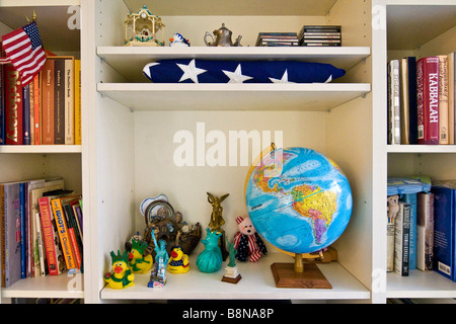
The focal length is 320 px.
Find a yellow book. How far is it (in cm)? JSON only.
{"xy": [77, 101], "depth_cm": 89.5}
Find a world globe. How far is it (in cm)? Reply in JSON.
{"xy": [298, 199], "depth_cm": 82.9}
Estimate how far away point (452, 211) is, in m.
0.916
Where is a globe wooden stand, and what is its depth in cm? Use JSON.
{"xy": [299, 274], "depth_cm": 91.9}
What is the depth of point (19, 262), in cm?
92.1
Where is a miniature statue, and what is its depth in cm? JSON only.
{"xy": [210, 253], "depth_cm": 98.8}
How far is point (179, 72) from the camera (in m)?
0.895
